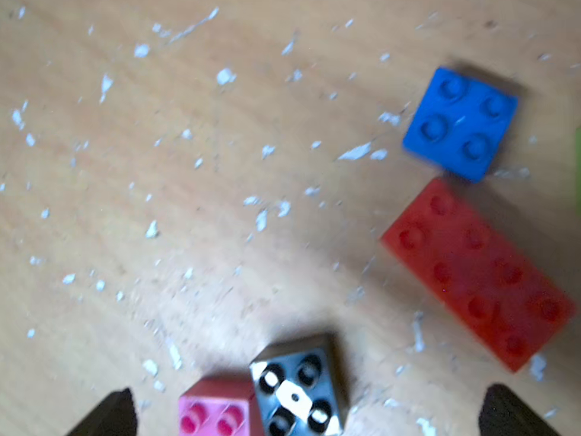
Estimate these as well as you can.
(1) Would the blue brick located at column 462, row 118 make it through a 1.5 centimetres-wide passage?
Solution: no
